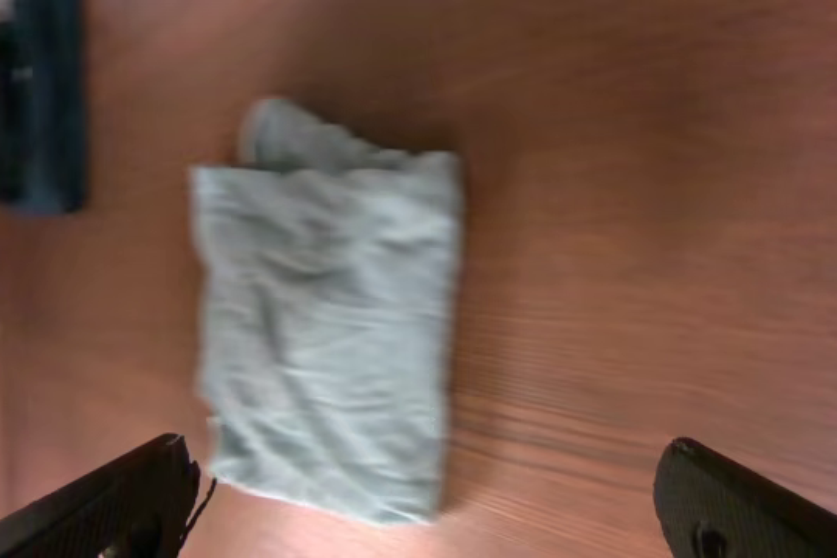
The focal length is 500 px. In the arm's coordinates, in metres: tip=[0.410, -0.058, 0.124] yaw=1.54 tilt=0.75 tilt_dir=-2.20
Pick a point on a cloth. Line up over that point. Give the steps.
Cloth: pixel (327, 225)
Going straight down, the gripper lands at: (631, 357)
Gap right in the picture ≈ -0.135 m
Gap up in the picture ≈ 0.055 m
Picture right, in the arm's axes = (cos(yaw), sin(yaw)) = (cos(1.54), sin(1.54)) = (0.031, 1.000)
Picture up, in the arm's axes = (-sin(yaw), cos(yaw)) = (-1.000, 0.031)
Move = gap right * picture right + gap up * picture up = -0.135 * (0.031, 1.000) + 0.055 * (-1.000, 0.031) = (-0.059, -0.133) m
Target = tip + move = (0.410, -0.058) + (-0.059, -0.133) = (0.351, -0.191) m
Length of the move = sqrt((-0.059)^2 + (-0.133)^2) = 0.145 m
Lined up to begin with (within 0.02 m)? 0.145 >= 0.02, so no
